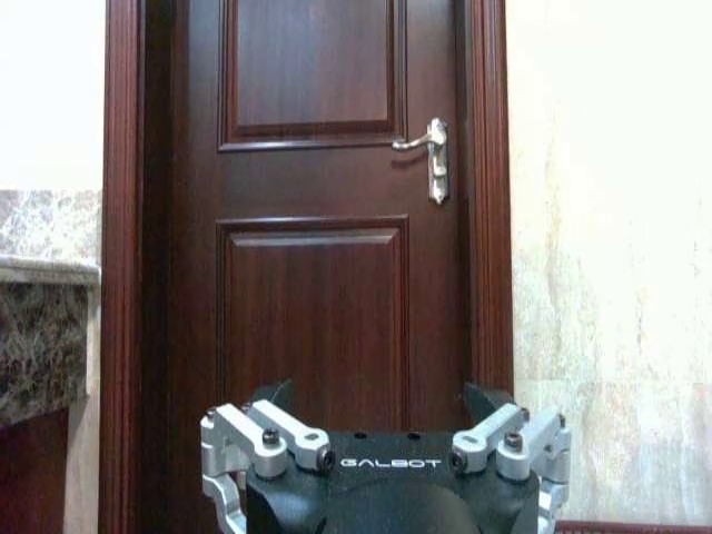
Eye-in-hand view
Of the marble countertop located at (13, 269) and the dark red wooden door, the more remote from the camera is the dark red wooden door.
